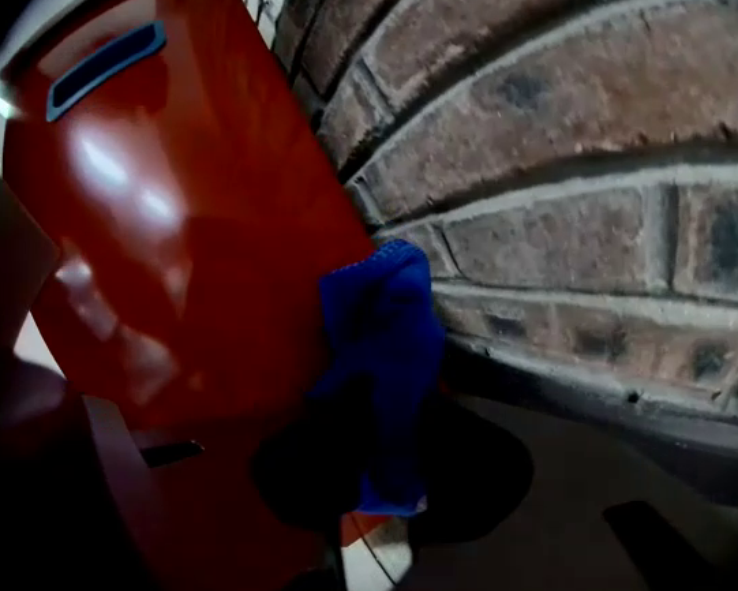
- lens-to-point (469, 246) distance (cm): 11
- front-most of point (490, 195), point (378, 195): point (490, 195)
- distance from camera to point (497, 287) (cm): 12
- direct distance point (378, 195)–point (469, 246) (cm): 8
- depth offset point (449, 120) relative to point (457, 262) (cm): -6
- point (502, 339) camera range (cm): 14
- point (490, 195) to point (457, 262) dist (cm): 5
